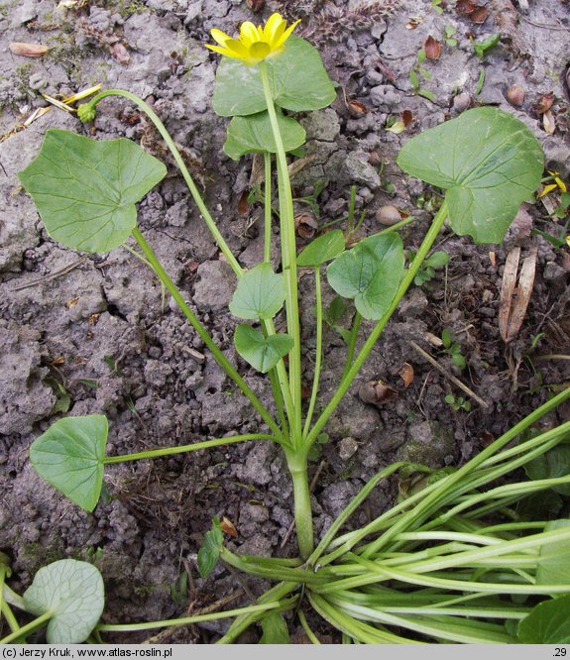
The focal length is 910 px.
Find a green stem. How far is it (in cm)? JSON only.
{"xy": [288, 261], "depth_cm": 26.8}
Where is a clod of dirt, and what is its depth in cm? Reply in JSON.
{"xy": [428, 445], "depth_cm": 28.6}
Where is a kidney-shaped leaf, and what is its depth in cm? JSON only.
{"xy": [89, 188], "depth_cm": 25.3}
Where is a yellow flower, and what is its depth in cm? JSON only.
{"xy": [254, 41], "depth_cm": 25.2}
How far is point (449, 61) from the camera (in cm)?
33.1
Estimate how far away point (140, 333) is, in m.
0.281
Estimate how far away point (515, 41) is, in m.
0.336
